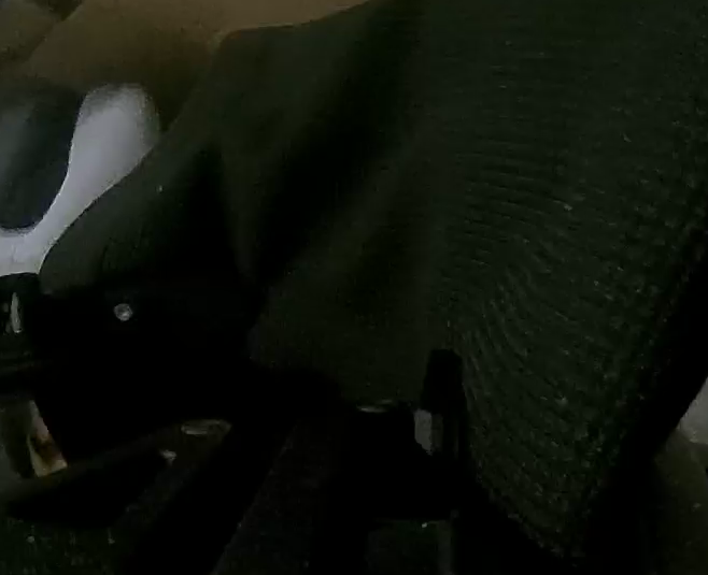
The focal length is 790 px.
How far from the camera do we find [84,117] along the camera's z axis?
798 mm

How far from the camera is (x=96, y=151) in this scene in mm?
757

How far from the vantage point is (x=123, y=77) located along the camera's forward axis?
84.5 cm

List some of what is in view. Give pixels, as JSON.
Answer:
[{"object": "black knit garment", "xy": [565, 143]}]

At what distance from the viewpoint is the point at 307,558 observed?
0.07 m

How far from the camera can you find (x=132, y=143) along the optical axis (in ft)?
2.46

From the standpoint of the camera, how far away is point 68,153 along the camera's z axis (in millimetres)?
838

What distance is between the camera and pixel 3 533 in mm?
68

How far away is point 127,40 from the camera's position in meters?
0.78
